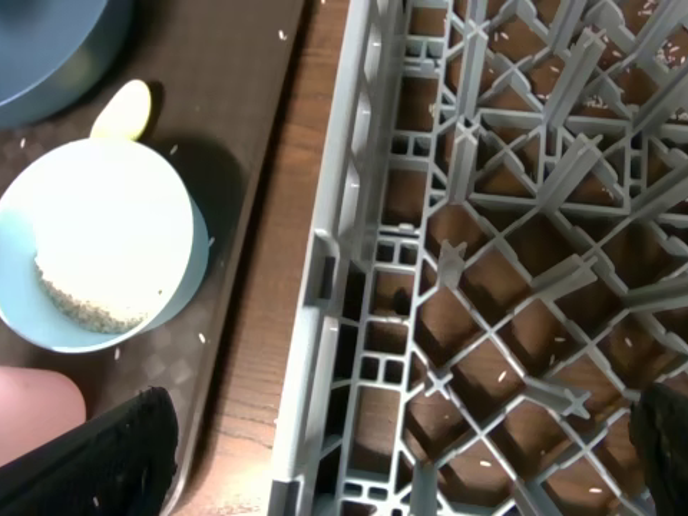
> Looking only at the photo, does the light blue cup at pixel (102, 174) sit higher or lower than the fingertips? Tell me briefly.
The light blue cup at pixel (102, 174) is higher in the photo.
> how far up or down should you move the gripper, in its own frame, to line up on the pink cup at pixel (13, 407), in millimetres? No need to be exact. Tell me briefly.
Shift 90 millimeters down.
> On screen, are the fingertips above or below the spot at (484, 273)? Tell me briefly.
In the image, the fingertips are below the spot at (484, 273).
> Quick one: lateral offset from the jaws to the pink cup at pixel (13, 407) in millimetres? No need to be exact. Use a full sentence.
Centering the tool tip on the pink cup at pixel (13, 407) calls for a sideways translation of 187 millimeters left.
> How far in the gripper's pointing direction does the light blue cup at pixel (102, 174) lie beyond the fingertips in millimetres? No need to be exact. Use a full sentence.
In the gripper's forward direction, the gap from the tips to the light blue cup at pixel (102, 174) measures 195 millimeters.
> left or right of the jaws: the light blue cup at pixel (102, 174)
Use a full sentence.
The side of the gripper that the light blue cup at pixel (102, 174) is on is the left.
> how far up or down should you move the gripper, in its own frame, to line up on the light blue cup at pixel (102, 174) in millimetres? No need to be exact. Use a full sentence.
The gripper-frame vertical offset from the gripper line to the light blue cup at pixel (102, 174) comes out to 2 millimeters up.
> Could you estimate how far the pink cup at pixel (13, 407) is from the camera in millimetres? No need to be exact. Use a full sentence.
The range from the camera to the pink cup at pixel (13, 407) is 225 millimeters.
